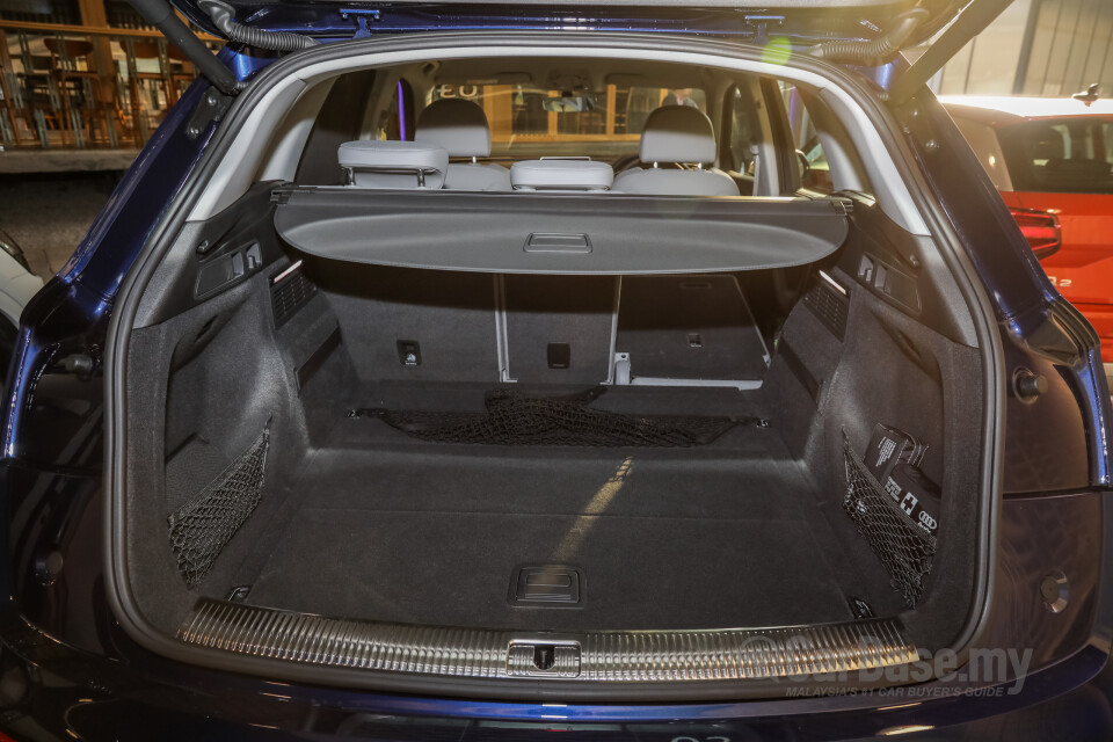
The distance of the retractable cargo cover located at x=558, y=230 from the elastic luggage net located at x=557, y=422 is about 1.9 feet.
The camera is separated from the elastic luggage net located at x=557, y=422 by 6.8 feet.
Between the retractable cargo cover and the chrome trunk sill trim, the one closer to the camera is the chrome trunk sill trim.
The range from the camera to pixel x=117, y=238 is 4.4 feet.
